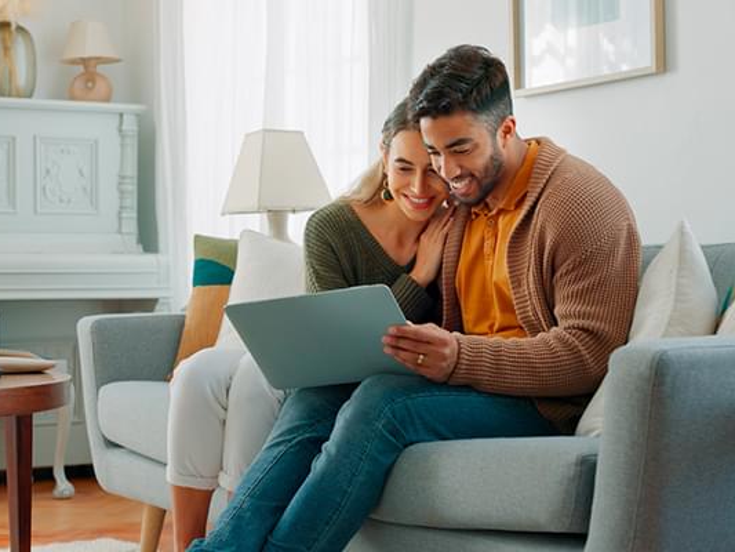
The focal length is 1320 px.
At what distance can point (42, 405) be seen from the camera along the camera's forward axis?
267 centimetres

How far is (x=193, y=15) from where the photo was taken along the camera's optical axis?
189 inches

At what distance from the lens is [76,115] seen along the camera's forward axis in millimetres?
4934

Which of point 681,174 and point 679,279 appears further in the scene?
point 681,174

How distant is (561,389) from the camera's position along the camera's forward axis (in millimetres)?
2296

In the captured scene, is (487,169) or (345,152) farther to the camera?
(345,152)

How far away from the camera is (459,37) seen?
392 cm

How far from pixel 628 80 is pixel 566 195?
38.4 inches

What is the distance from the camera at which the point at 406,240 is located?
277 centimetres

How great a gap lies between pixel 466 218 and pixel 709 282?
0.53m

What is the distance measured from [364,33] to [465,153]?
2010 mm

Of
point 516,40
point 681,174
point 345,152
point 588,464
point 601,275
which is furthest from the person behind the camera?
point 345,152

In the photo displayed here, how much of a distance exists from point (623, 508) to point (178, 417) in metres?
1.20

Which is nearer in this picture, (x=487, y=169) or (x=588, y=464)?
(x=588, y=464)

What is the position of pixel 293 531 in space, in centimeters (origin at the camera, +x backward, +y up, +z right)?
(-216, -42, -12)

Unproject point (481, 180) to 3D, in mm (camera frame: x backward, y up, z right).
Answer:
(-2461, 179, 213)

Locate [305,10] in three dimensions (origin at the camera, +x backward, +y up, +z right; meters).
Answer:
(-4.43, 0.89, -0.21)

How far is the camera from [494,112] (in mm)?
2457

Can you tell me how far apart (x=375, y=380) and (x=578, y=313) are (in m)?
0.37

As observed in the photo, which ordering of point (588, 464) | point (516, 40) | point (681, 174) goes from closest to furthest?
point (588, 464), point (681, 174), point (516, 40)

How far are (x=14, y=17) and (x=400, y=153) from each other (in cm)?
272

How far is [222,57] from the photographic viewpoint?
4688 millimetres

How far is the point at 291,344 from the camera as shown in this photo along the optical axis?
2.32 metres
